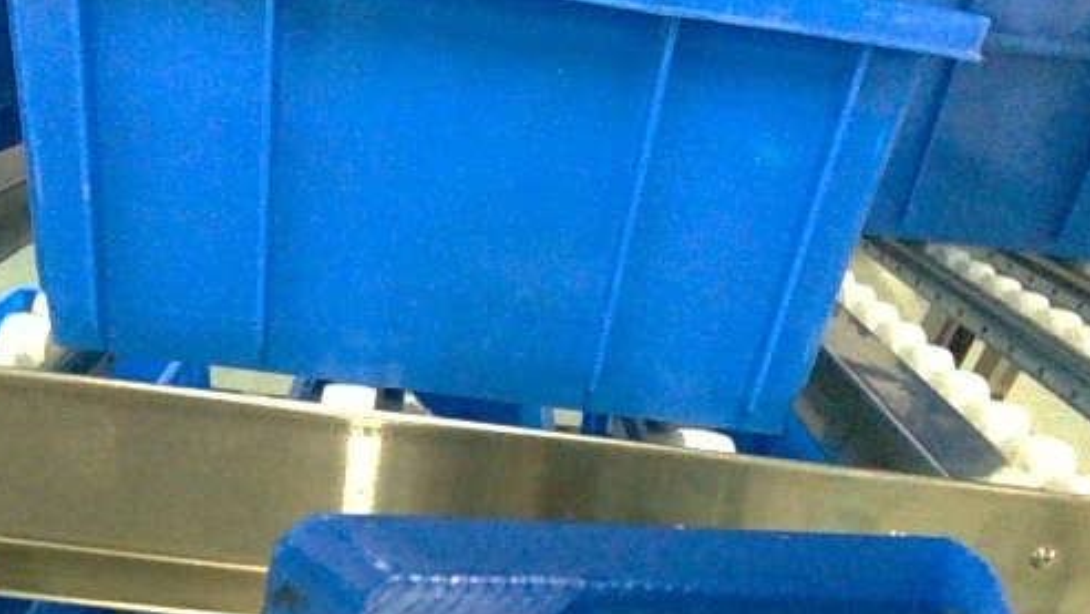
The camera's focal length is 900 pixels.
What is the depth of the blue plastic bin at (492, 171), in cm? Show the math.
Physical span: about 30.2 cm
Edge pixels: (26, 108), (860, 221)
Apparent span = sqrt((860 - 26)^2 + (221 - 108)^2) = 842 px
Depth = focal length * physical span / apparent span = 900 * 30.2 / 842 = 32.3 cm
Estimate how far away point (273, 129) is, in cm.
31.4
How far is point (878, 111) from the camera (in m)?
0.310
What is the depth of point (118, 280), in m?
0.343
